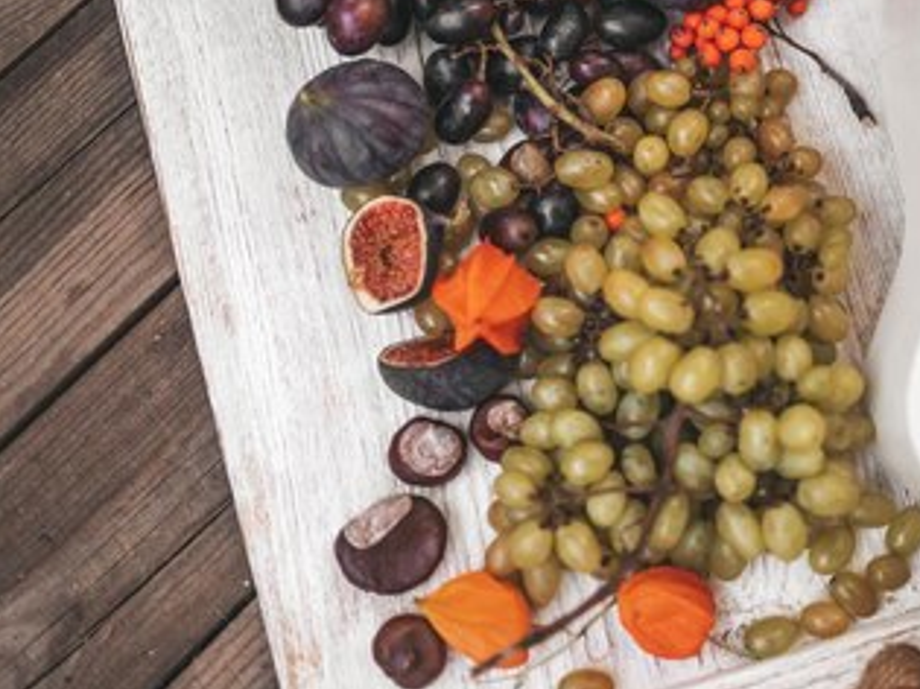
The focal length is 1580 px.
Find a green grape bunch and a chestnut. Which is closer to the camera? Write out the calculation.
Green grape bunch: at (696, 354), depth ≈ 51.7 cm
Chestnut: at (392, 544), depth ≈ 57.9 cm
Comparison: 51.7 < 57.9
Answer: green grape bunch
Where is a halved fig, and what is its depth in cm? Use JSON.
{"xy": [445, 372], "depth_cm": 56.7}
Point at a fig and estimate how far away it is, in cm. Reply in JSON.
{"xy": [357, 124], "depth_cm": 56.3}
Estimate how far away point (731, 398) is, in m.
0.536
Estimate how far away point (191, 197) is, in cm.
61.9
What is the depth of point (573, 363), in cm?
56.1
